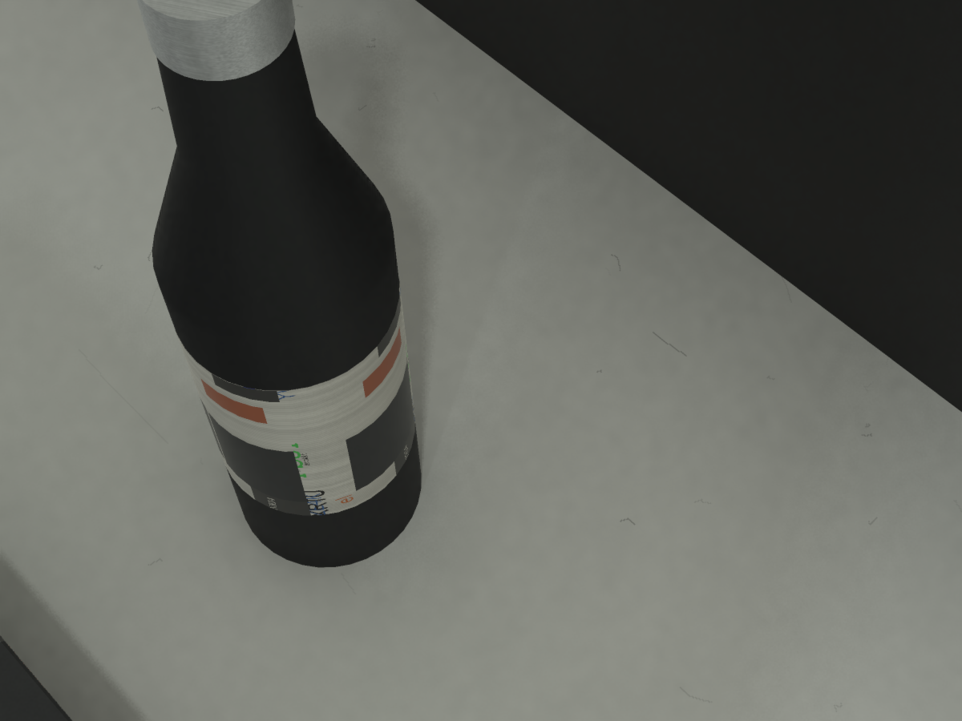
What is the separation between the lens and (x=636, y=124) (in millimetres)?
530

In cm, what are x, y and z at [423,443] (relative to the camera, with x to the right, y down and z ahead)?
(-1.9, 2.8, 49.1)

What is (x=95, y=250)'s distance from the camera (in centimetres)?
53.3

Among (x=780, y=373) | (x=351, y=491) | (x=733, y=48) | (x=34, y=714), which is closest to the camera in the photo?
(x=34, y=714)

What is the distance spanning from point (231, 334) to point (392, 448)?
0.09 m

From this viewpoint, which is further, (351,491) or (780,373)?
(780,373)

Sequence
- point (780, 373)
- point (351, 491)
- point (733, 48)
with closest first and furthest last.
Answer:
point (351, 491) < point (733, 48) < point (780, 373)

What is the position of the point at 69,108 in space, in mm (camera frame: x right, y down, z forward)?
(-159, -97, 567)

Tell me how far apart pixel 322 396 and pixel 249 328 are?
36 millimetres

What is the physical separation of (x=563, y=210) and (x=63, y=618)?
0.739 ft

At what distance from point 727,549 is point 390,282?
6.48 inches

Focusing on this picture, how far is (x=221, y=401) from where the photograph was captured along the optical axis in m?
0.39

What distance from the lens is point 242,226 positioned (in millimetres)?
328

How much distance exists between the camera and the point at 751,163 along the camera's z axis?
0.49 meters

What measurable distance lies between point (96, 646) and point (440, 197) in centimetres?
20.2

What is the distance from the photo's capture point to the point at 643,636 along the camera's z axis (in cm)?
45.5

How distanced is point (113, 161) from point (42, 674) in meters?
0.20

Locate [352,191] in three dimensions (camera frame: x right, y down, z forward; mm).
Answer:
(-30, -40, 344)

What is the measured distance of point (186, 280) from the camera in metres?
0.35

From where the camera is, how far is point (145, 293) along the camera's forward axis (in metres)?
0.52

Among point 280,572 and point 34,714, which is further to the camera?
point 280,572

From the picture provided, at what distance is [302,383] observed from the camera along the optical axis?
368 millimetres
